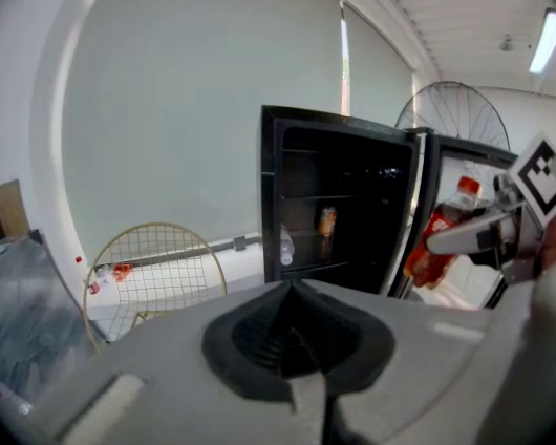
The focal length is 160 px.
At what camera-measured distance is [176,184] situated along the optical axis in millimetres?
641

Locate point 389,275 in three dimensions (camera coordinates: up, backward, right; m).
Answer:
(-0.162, -0.398, 0.321)

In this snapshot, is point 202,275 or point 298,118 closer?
point 298,118

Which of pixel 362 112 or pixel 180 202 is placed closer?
pixel 180 202

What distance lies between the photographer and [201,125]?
23.33 inches

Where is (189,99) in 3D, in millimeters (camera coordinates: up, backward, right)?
(529, -520, -397)

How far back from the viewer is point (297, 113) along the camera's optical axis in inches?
8.56

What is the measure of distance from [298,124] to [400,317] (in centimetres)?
26.4

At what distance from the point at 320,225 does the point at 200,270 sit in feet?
1.99

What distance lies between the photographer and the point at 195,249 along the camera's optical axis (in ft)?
2.58

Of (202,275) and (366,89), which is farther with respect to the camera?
(366,89)

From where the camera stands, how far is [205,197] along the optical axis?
718 millimetres

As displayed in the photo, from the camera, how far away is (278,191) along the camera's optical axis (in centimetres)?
26.7

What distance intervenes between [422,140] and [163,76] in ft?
3.16

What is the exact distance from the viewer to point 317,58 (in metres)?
0.65

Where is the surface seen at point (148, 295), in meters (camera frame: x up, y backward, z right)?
(-0.347, -0.586, -0.585)

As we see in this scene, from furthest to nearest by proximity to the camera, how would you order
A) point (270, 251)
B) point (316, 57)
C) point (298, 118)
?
point (316, 57) > point (270, 251) > point (298, 118)

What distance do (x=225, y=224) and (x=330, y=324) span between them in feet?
2.61

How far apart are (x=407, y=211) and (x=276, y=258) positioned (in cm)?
34.1

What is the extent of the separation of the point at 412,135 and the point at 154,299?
106.6 cm

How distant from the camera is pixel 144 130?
491mm

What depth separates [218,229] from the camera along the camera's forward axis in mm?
799

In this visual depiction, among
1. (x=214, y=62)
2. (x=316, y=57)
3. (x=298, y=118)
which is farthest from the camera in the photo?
(x=316, y=57)
